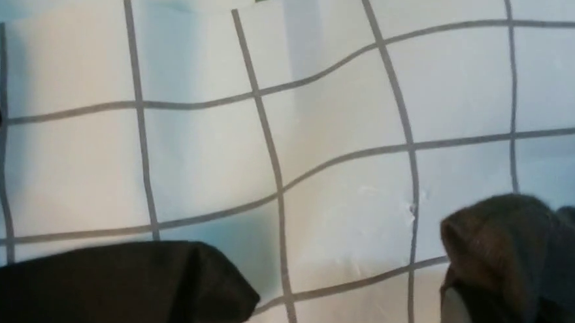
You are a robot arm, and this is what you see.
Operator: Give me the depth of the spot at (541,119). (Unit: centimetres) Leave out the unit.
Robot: 20.7
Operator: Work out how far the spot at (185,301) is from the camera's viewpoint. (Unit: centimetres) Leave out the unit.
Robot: 16.0
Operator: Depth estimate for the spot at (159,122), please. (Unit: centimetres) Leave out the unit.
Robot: 17.9
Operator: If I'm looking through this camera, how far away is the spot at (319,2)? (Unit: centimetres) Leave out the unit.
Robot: 21.2
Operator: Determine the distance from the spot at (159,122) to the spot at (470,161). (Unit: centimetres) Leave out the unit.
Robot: 9.9
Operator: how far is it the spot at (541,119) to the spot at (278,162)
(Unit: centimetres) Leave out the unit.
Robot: 9.3
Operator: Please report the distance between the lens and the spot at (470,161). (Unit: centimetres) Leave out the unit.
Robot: 19.1
